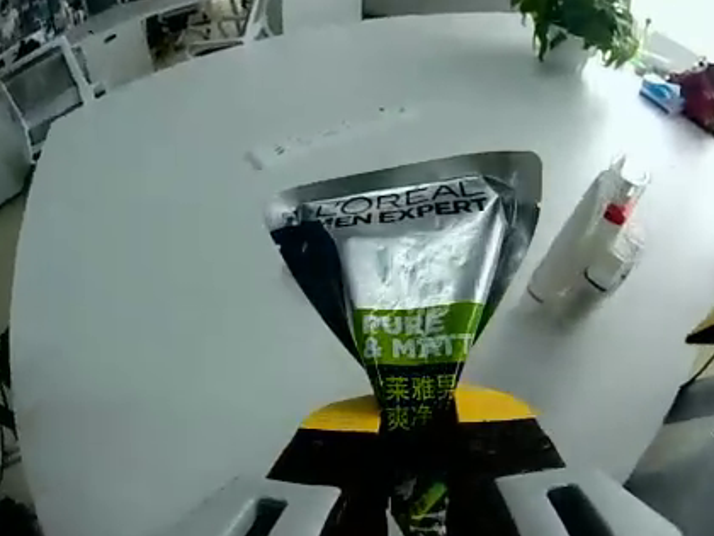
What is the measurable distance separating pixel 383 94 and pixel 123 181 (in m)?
0.493

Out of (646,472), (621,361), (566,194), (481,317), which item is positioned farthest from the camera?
(566,194)

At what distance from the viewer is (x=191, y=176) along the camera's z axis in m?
0.481

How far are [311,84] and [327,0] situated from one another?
2372mm

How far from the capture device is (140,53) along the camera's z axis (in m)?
1.599

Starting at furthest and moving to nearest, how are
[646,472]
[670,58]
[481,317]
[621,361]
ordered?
[670,58], [621,361], [646,472], [481,317]

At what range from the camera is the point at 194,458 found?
0.260 meters

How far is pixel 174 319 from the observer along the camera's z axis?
0.342 metres

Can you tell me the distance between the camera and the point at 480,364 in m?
0.312

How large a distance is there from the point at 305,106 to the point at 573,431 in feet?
2.048

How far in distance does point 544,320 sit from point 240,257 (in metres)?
0.335

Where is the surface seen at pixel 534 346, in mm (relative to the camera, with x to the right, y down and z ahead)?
(171, 81, 318)

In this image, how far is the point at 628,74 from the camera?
857 mm

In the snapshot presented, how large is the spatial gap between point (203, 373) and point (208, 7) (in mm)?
4195

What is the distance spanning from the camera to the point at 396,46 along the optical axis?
807mm

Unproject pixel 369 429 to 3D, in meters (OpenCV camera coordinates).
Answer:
(0.002, 0.044, 0.092)

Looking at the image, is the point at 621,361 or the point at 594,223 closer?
the point at 594,223

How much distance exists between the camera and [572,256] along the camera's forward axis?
25.6 cm

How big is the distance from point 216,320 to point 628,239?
391 millimetres

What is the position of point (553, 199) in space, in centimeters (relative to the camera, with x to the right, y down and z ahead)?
(27.3, -9.0, 44.3)

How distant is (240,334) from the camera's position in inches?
13.21

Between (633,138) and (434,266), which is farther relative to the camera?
(633,138)
